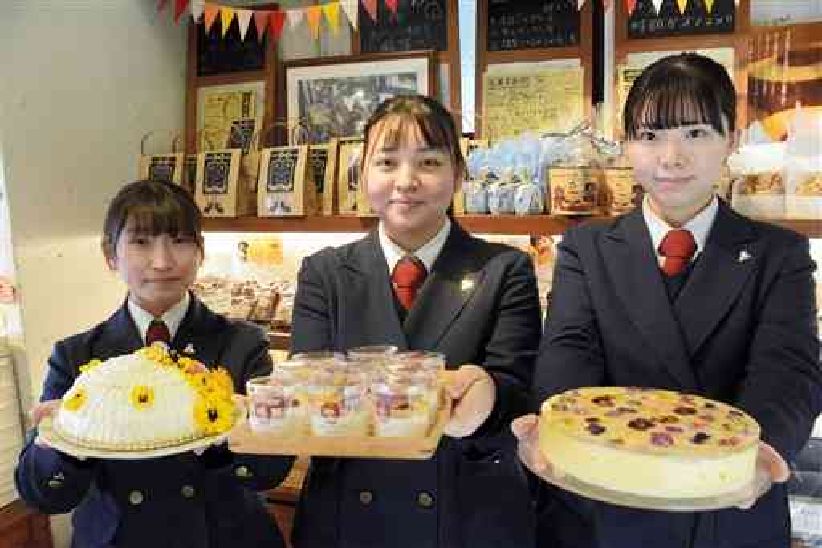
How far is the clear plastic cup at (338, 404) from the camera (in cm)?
131.8
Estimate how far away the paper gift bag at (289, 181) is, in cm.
294.9
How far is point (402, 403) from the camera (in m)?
1.290
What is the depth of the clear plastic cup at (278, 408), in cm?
133.4
